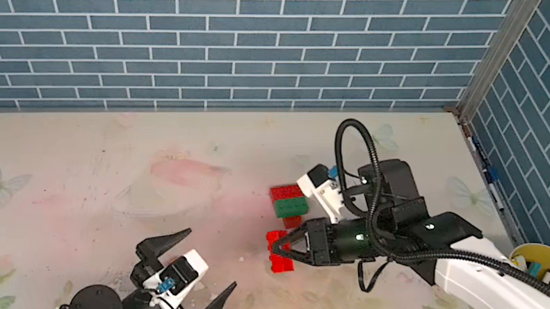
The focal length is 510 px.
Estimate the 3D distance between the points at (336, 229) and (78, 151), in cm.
66.1
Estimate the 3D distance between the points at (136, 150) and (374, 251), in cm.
62.2
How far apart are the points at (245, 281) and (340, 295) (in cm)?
17.5
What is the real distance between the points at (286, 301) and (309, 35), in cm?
55.9
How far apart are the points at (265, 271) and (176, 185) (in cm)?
26.7
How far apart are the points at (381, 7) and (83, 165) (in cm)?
71.6
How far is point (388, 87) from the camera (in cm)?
123.0
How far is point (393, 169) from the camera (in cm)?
65.0
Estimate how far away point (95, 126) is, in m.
1.220
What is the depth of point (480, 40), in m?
1.124
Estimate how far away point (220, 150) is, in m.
1.169
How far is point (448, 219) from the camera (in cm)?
62.0
